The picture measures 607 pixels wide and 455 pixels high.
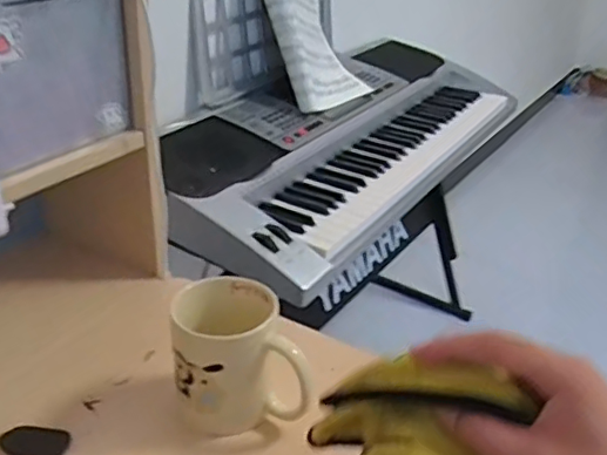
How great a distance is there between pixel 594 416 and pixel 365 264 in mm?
1143

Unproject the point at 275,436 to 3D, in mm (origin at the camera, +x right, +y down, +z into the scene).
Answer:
(-22, 165, 514)

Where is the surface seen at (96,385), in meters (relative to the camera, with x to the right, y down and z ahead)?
(-0.174, 0.133, 0.551)

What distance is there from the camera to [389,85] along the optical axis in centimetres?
140.8

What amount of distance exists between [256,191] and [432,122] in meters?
0.530

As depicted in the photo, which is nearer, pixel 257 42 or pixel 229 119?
pixel 229 119

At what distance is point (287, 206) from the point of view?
98.3 cm

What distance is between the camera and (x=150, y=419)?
51.3 cm

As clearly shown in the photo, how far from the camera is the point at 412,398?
1.089 feet

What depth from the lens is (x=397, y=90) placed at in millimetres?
1411

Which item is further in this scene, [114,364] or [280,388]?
[114,364]

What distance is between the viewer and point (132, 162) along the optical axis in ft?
2.097

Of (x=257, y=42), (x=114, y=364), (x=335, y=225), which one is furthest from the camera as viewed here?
(x=257, y=42)

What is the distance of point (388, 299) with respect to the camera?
1.939 metres

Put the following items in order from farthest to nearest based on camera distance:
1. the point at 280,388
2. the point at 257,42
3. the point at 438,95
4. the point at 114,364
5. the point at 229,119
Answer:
1. the point at 438,95
2. the point at 257,42
3. the point at 229,119
4. the point at 114,364
5. the point at 280,388

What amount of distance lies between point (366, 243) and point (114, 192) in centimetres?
40.4

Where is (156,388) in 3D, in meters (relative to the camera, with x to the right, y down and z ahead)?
(-0.121, 0.133, 0.540)

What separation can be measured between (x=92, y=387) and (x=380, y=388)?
0.998 ft

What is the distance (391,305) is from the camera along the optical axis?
1.941 metres

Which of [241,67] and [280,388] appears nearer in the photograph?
[280,388]

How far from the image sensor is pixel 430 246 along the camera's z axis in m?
1.781

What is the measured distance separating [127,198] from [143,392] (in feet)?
0.701

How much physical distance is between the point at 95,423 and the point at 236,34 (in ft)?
2.836
